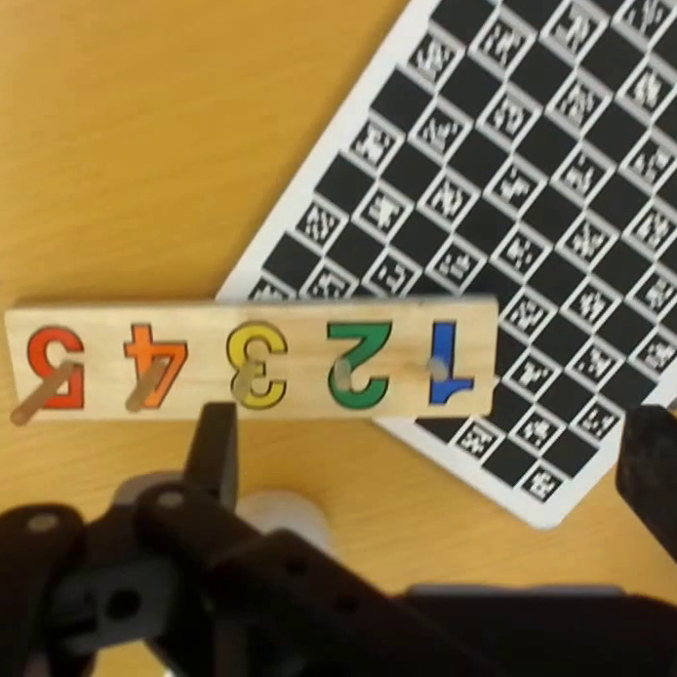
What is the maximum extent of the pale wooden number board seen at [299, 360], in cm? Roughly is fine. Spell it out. twenty-two centimetres
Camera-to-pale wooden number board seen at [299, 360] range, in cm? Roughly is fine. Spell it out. thirty-two centimetres
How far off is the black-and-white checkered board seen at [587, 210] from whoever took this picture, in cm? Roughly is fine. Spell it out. thirty-one centimetres
